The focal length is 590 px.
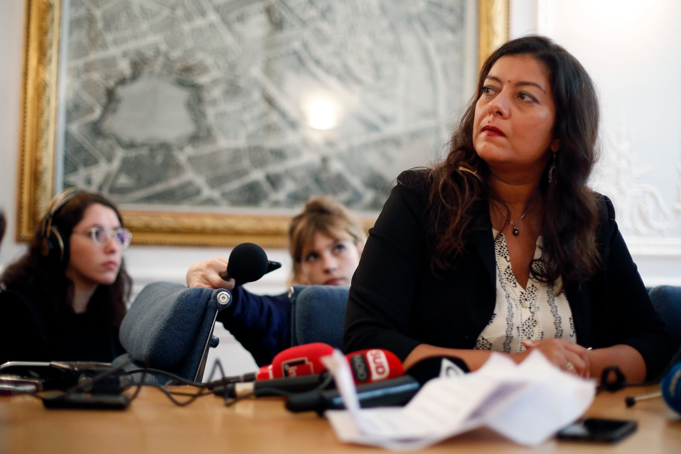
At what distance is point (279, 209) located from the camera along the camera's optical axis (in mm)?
2834

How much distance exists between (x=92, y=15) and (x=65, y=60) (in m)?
0.24

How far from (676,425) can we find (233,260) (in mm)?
871

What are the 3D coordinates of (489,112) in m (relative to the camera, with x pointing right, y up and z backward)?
(0.34, 0.26, -1.34)

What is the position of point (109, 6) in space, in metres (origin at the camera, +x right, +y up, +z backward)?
(-1.07, 1.03, -2.73)

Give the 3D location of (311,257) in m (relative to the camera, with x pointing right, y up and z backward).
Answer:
(-0.11, -0.11, -2.20)

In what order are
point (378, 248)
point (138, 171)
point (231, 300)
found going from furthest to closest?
point (138, 171)
point (231, 300)
point (378, 248)

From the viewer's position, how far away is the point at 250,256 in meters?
1.27

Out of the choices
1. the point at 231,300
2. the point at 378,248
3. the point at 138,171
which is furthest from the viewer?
the point at 138,171

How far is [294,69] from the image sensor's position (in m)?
2.85

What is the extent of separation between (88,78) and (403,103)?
149cm

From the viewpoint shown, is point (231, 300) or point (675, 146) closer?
point (231, 300)

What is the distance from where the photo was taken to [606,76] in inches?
118

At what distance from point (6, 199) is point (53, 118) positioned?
16.4 inches

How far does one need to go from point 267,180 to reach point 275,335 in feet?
3.83

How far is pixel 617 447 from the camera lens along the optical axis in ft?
1.92

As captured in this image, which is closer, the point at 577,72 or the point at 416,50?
the point at 577,72

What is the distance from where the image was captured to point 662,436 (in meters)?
0.64

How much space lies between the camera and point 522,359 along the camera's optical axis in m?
1.00

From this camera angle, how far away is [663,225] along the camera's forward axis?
2982 mm

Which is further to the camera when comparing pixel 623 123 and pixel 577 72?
pixel 623 123

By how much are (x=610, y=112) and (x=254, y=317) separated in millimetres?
2242

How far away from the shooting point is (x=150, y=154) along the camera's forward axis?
2.74m
